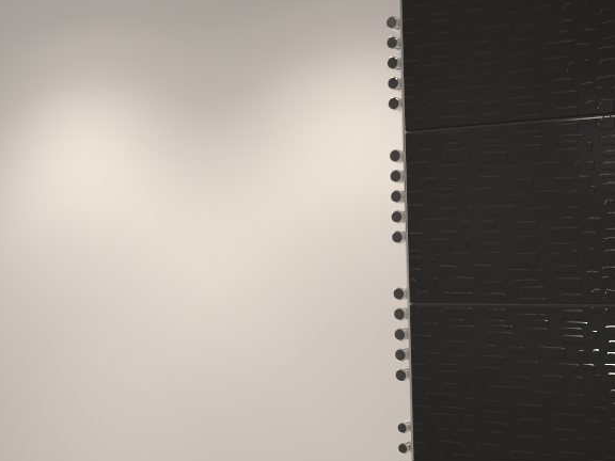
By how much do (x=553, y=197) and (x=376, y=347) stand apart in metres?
1.52

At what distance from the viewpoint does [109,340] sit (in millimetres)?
3380

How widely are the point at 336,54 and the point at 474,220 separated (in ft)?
5.12

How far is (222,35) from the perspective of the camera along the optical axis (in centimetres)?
315

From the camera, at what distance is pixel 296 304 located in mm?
3011

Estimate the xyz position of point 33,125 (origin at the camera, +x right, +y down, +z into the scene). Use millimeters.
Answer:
(-1024, -393, 3556)

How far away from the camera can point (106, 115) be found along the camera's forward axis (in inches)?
133

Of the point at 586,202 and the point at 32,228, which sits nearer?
the point at 586,202

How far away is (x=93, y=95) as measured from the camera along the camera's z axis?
342cm

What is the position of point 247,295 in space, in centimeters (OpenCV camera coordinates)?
(-20, 21, 310)

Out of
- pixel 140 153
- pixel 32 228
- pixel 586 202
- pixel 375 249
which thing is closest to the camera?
pixel 586 202

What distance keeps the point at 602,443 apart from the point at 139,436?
7.28ft

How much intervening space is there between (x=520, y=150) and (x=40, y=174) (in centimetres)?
248

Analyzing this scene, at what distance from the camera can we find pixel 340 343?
2.93 meters

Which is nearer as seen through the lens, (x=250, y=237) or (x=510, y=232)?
(x=510, y=232)

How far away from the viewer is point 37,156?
354 cm

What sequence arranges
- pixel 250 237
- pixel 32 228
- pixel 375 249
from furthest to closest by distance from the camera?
pixel 32 228 → pixel 250 237 → pixel 375 249

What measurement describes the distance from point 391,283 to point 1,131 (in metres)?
1.71

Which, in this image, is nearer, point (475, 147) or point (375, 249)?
point (475, 147)

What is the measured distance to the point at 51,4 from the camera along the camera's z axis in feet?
11.5

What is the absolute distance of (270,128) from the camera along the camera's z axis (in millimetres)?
3056

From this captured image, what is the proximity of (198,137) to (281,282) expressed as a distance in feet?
1.90

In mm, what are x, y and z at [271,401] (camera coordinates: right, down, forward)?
(-115, 554, 3053)
